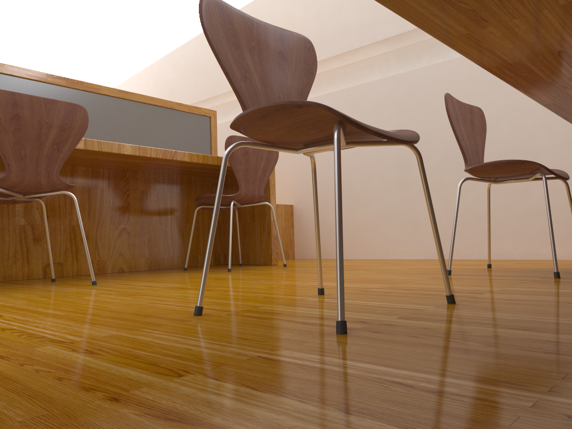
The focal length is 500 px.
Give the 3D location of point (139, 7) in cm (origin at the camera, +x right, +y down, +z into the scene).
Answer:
(-165, -233, 559)

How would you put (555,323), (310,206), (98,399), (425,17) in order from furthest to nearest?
(310,206), (425,17), (555,323), (98,399)

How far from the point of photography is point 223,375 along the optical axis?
55cm

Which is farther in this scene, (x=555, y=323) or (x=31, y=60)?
(x=31, y=60)

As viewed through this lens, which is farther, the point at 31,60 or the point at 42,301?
the point at 31,60

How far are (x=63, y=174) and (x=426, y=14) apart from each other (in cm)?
209

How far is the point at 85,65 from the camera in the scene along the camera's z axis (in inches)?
253

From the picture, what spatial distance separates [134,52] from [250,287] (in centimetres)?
485

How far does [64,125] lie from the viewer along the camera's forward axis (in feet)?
6.00

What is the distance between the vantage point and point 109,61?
6.03 metres

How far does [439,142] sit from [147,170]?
1.75 m

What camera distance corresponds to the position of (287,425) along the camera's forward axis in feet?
1.31

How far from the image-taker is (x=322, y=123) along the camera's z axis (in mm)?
922

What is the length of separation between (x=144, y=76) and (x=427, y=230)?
142 inches

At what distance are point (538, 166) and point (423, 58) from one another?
191 centimetres

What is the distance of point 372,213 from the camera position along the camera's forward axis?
11.0ft

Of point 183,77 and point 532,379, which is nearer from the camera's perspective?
point 532,379

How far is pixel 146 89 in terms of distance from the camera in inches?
206

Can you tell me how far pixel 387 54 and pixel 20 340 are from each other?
10.7 feet

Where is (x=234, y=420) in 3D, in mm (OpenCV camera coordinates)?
(-43, 172, 414)

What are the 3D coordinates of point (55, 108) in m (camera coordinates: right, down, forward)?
(-0.84, -0.38, 1.80)

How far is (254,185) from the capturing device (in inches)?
104

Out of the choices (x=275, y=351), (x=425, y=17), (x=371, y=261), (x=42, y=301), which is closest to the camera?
(x=275, y=351)
